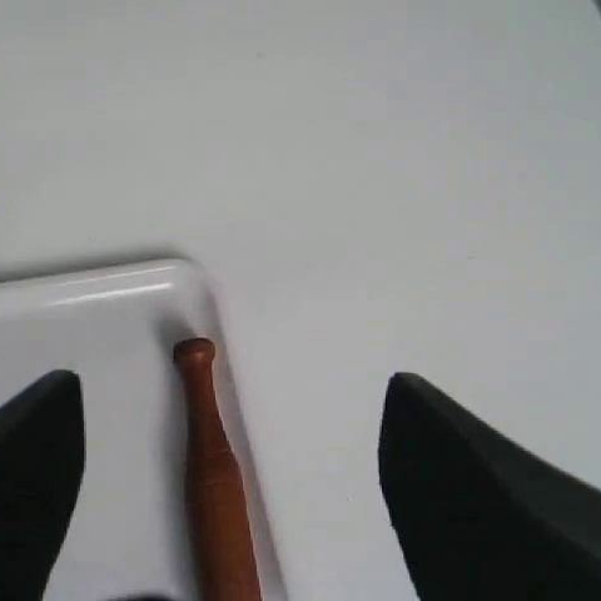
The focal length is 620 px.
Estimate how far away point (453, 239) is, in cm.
44.5
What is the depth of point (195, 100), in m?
0.426
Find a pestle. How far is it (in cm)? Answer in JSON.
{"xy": [212, 476], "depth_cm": 32.1}
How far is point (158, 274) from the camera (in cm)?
37.9
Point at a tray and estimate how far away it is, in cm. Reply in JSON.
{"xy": [15, 326], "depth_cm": 35.2}
